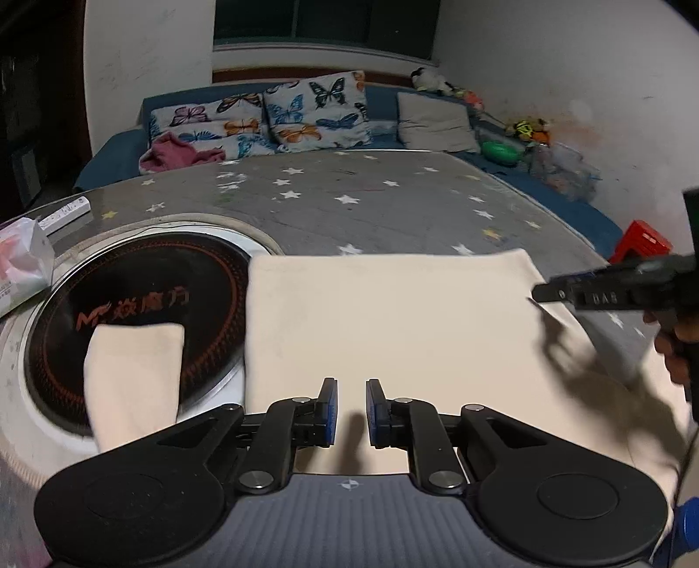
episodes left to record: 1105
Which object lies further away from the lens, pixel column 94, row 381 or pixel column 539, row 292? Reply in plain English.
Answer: Pixel column 539, row 292 is more distant.
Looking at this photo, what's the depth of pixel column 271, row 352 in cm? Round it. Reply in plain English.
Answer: Estimated at 20 centimetres.
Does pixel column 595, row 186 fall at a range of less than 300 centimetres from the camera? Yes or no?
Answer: Yes
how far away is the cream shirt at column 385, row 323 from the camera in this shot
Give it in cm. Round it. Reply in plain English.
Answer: I'd say 23 centimetres.
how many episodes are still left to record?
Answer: 1105 episodes
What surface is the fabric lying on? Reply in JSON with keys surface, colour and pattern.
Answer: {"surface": "covered tabletop", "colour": "grey", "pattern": "stars"}
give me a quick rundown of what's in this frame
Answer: Cream fabric is laid out on a grey star-patterned surface, next to a round black disc with a pale rim. The camera's own black gripper with blue-tipped jaws is at the bottom, and another black gripper reaches in from the right with a hand beside it. Behind is a blue seat with butterfly-print cushions and assorted clutter.
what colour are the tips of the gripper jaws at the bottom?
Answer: The jaw tips are blue.
